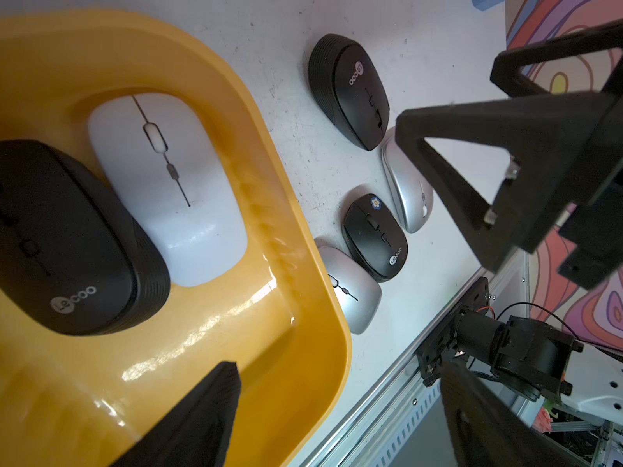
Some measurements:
Input: Is the gripper more to the left than the black mouse @ (x=57, y=237) is? Reply YES or NO.
Output: NO
Input: Please estimate how far the black mouse @ (x=57, y=237) lies ahead of the gripper tips along its pointing axis.
Output: 4.4 cm
Input: In this image, how far are the gripper's fingertips from the white mouse @ (x=169, y=190)?
Output: 12.9 cm
Input: How big a vertical shift, in the gripper's own frame, aims the gripper at the black mouse @ (x=57, y=237)?
Output: up 3.0 cm
